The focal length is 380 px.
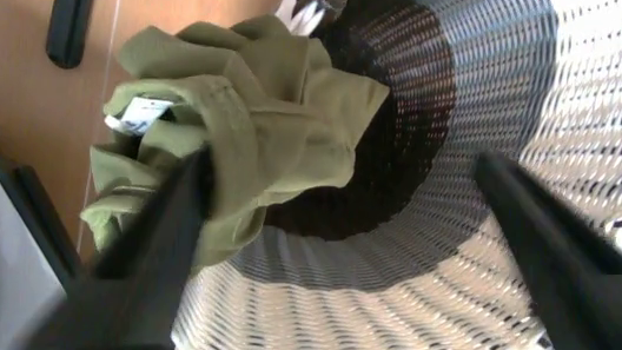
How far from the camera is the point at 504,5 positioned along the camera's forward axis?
1.531ft

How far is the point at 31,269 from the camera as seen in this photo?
343 mm

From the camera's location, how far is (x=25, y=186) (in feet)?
1.120

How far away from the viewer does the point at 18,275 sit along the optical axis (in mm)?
342

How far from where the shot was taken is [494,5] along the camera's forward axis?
1.566ft

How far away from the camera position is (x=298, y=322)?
32.4 centimetres

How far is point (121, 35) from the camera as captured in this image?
21.90 inches
